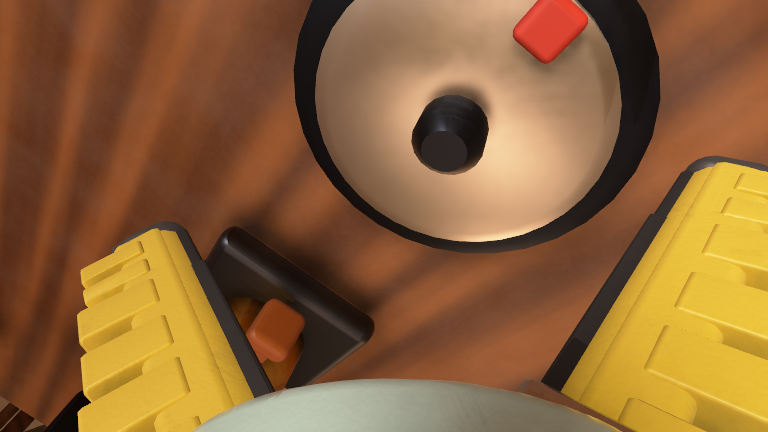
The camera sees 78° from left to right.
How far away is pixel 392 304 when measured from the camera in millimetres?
300

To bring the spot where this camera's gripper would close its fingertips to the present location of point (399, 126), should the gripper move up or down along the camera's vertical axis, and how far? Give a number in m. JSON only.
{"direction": "up", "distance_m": 0.041}

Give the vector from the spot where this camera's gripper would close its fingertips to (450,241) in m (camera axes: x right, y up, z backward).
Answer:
(0.021, -0.005, -0.098)

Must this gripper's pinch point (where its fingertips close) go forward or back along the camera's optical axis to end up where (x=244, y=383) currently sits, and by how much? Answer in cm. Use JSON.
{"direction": "back", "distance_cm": 4.5}

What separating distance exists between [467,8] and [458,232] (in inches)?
3.58

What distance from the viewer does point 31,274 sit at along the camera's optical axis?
1.376 feet

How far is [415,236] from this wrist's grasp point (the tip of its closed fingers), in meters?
0.103

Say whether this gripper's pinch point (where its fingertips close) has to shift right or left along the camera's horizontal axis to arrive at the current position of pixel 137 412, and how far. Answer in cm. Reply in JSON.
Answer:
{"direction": "left", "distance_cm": 4.5}

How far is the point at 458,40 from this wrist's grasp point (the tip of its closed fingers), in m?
0.076

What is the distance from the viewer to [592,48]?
146 millimetres

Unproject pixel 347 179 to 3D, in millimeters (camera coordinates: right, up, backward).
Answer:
(-16, 16, -206)

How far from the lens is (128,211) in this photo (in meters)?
0.323

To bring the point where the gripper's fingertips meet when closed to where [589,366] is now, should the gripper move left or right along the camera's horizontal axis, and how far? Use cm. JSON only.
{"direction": "right", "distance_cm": 1.8}

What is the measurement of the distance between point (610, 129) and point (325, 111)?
10.4 centimetres

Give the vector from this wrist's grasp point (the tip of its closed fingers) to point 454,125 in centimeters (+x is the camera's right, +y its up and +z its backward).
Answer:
(1.4, 3.7, -3.9)

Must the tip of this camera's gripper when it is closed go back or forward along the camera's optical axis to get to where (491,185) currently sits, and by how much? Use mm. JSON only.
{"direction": "forward", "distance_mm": 67}

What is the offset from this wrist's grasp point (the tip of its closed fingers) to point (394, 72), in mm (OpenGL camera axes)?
(-5, 58, -51)

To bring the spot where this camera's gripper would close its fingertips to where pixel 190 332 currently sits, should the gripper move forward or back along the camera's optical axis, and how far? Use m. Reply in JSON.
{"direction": "back", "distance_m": 0.036}

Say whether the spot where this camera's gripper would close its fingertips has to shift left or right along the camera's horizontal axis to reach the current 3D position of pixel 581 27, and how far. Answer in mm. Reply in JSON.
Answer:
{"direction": "right", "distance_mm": 48}

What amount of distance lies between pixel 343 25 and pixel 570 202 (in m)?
0.106
